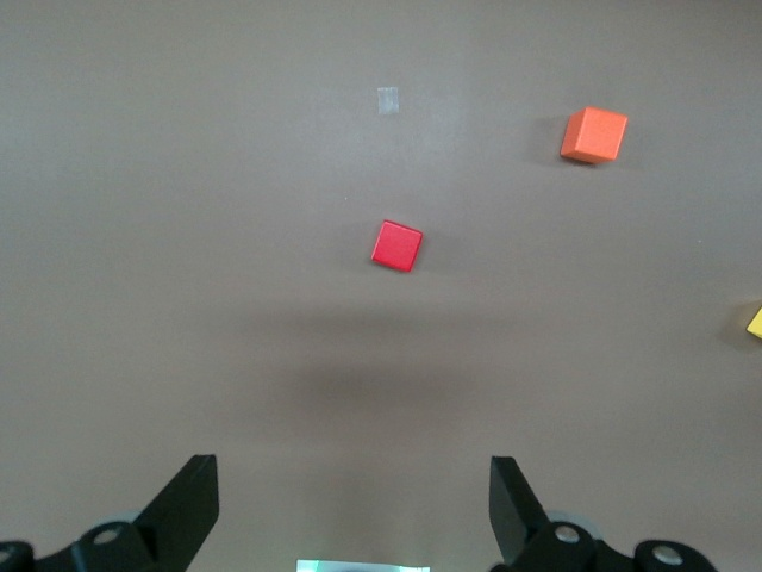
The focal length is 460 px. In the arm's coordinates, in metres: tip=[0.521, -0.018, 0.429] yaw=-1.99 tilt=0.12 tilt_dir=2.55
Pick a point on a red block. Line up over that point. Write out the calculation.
Red block: pixel (398, 243)
Spot straight below the gripper: (383, 269)
Error right in the picture ≈ 0.019 m
Error up in the picture ≈ 0.035 m
Picture right, in the arm's axes = (cos(yaw), sin(yaw)) = (cos(-1.99), sin(-1.99)) = (-0.407, -0.913)
Picture up, in the arm's axes = (-sin(yaw), cos(yaw)) = (0.913, -0.407)
Move = error right × picture right + error up × picture up = 0.019 × (-0.407, -0.913) + 0.035 × (0.913, -0.407) = (0.024, -0.032) m
Goal = tip + move = (0.521, -0.018) + (0.024, -0.032) = (0.545, -0.050) m
Length of the move = √(0.024² + (-0.032)²) = 0.040 m
Lined up before moving (within 0.02 m)? 0.040 ≥ 0.02, so no
